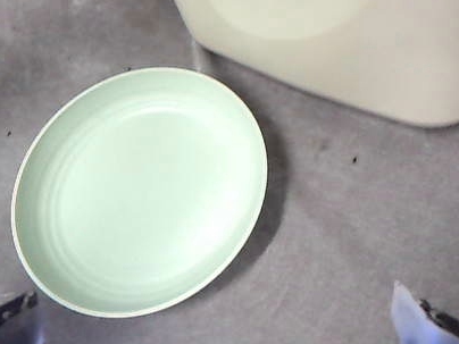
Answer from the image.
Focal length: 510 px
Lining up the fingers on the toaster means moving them 9 cm right and 6 cm up.
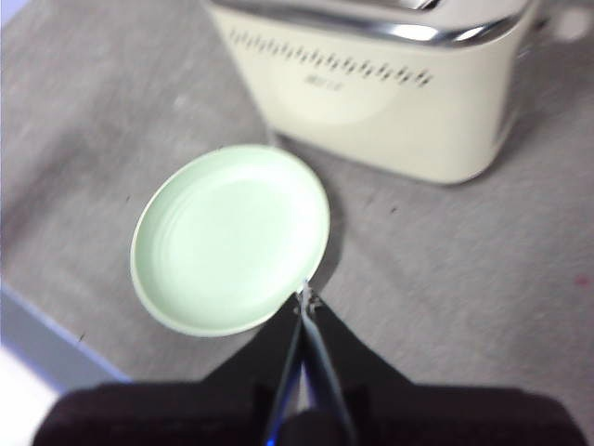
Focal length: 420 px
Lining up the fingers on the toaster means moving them 7 cm right and 5 cm up.
